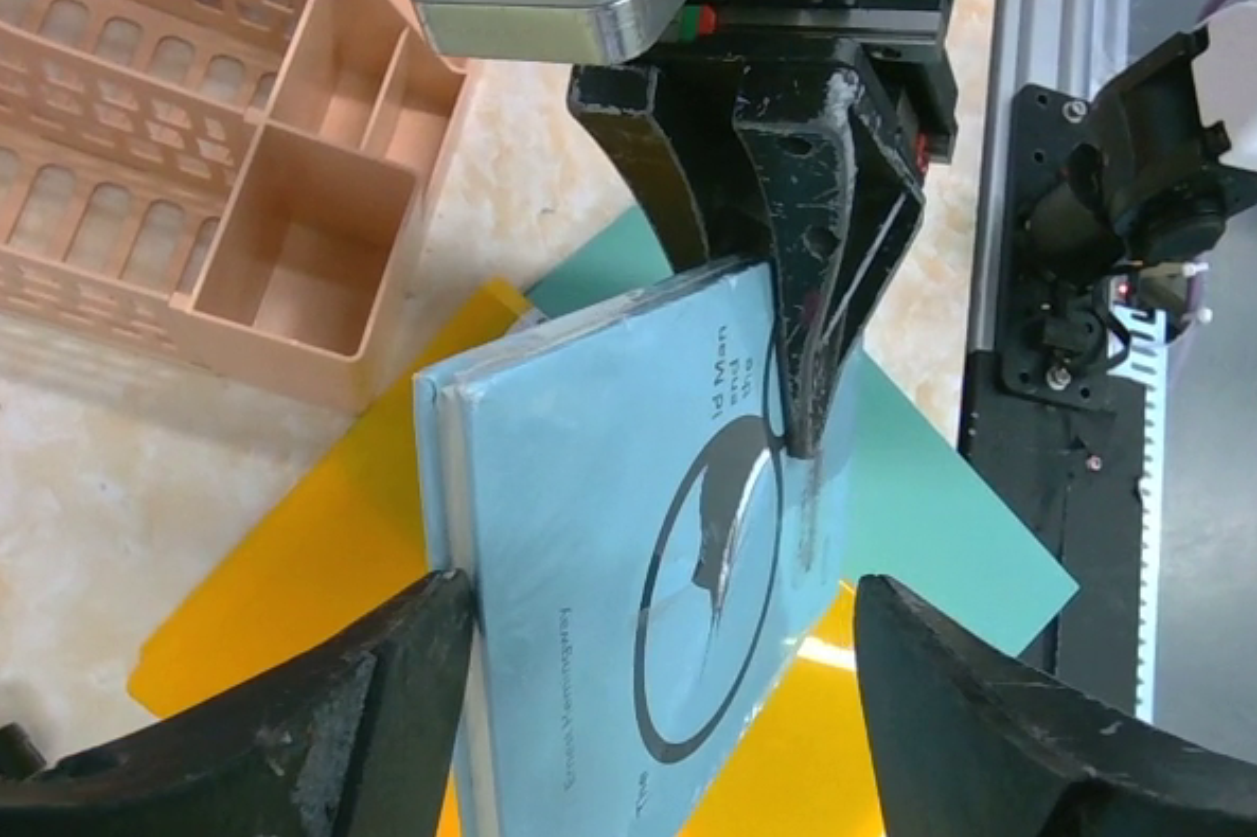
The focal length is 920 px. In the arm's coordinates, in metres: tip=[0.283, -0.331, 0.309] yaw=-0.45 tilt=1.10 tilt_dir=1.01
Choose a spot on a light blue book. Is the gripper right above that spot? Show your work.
Light blue book: pixel (630, 518)
Going straight down, the gripper lands at: (615, 616)
Gap right in the image ≈ 0.002 m
Gap up in the image ≈ 0.019 m
Image right, in the arm's axes = (cos(yaw), sin(yaw)) = (cos(-0.45), sin(-0.45)) = (0.900, -0.435)
Image up, in the arm's axes = (-sin(yaw), cos(yaw)) = (0.435, 0.900)
Move = gap right · image right + gap up · image up = 0.002 · (0.900, -0.435) + 0.019 · (0.435, 0.900) = (0.010, 0.016) m
Goal = tip + move = (0.283, -0.331) + (0.010, 0.016) = (0.293, -0.315) m
Length of the move = √(0.010² + 0.016²) = 0.019 m
Lined up (within 0.02 m)? 0.019 < 0.02, so yes
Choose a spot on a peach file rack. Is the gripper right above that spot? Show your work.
Peach file rack: pixel (126, 153)
Going straight down, the gripper lands at: (615, 616)
Gap right in the image ≈ -0.184 m
Gap up in the image ≈ 0.215 m
Image right, in the arm's axes = (cos(yaw), sin(yaw)) = (cos(-0.45), sin(-0.45)) = (0.900, -0.435)
Image up, in the arm's axes = (-sin(yaw), cos(yaw)) = (0.435, 0.900)
Move = gap right · image right + gap up · image up = -0.184 · (0.900, -0.435) + 0.215 · (0.435, 0.900) = (-0.072, 0.274) m
Goal = tip + move = (0.283, -0.331) + (-0.072, 0.274) = (0.211, -0.057) m
Length of the move = √((-0.072)² + 0.274²) = 0.283 m
Lined up (within 0.02 m)? 0.283 ≥ 0.02, so no
